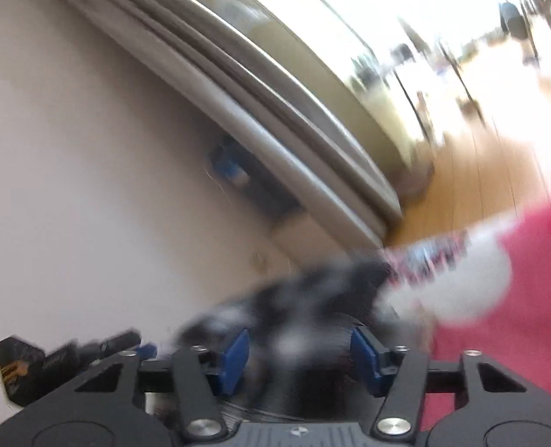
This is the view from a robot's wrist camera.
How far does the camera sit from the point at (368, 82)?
Around 128.4 centimeters.
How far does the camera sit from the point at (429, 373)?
Around 7.5 centimeters.
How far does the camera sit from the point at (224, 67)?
Around 86.2 centimeters.
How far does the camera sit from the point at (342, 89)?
Around 124.0 centimeters.
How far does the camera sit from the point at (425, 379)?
Around 6.9 centimeters.
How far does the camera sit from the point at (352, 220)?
Around 93.6 centimeters.
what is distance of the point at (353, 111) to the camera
128.1 centimeters.
